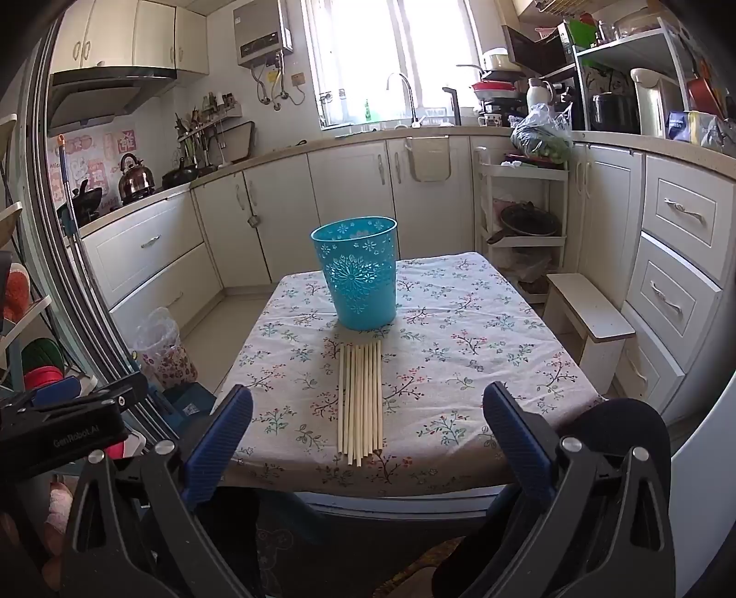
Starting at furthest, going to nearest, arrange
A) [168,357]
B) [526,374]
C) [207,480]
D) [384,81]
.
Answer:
[384,81], [168,357], [526,374], [207,480]

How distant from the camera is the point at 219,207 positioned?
1334 millimetres

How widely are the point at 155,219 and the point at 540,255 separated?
1.83 meters

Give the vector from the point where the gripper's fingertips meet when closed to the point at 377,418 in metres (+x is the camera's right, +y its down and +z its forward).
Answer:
(0.009, 0.089, 0.172)

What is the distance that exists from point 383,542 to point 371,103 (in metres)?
2.06

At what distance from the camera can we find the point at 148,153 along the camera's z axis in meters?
1.31

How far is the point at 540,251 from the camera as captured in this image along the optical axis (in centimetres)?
107.4

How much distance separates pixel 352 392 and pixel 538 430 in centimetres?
28.9

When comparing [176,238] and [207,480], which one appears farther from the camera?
[176,238]

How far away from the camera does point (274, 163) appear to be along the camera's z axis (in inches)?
46.95

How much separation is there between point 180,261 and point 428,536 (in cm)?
158.3

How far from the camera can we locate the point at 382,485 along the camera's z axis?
0.841ft

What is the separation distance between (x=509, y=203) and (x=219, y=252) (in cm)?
156.6

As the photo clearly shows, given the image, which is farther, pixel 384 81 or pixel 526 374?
pixel 384 81

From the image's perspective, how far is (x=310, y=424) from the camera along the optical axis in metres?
0.30

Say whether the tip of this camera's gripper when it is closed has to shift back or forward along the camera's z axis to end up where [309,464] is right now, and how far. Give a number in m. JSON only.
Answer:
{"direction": "forward", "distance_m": 0.130}

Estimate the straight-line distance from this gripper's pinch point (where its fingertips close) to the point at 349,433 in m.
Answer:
0.19

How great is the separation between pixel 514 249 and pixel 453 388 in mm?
950

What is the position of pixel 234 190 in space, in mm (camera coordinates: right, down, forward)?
(-706, -618, 1277)

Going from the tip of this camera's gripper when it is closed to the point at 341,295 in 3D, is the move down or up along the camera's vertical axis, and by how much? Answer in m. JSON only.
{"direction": "up", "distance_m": 0.056}

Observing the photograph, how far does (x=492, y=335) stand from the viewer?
0.40m

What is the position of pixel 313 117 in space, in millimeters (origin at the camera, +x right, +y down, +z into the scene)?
(-352, -1225, 1499)

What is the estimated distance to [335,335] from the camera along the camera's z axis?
18.15 inches

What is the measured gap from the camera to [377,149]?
1.11m

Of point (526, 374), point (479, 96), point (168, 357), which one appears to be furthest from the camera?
point (479, 96)

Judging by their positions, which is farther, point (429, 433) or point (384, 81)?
point (384, 81)

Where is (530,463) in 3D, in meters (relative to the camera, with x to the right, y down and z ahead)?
(0.049, 0.047, 0.066)
